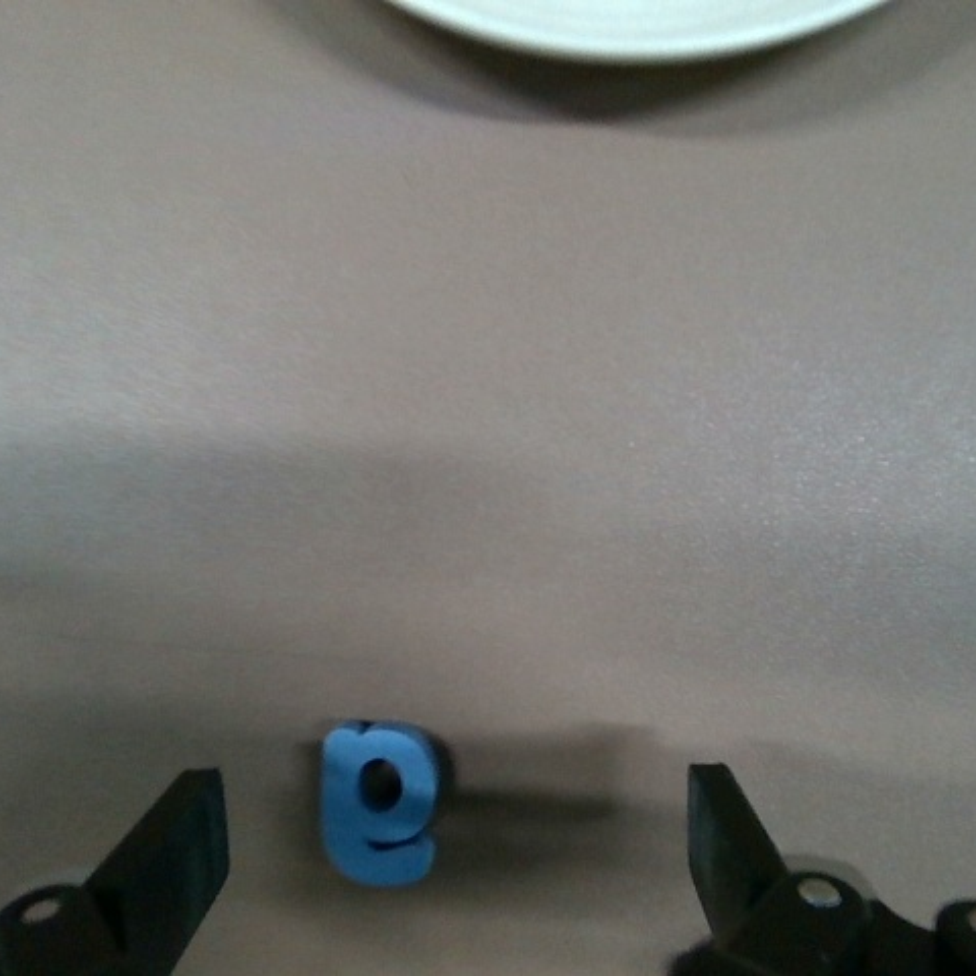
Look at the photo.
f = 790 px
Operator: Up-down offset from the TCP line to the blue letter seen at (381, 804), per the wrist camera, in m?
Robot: Down 0.009 m.
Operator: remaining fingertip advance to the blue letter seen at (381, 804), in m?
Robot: 0.005 m.
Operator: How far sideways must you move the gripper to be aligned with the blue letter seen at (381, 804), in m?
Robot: Left 0.017 m.
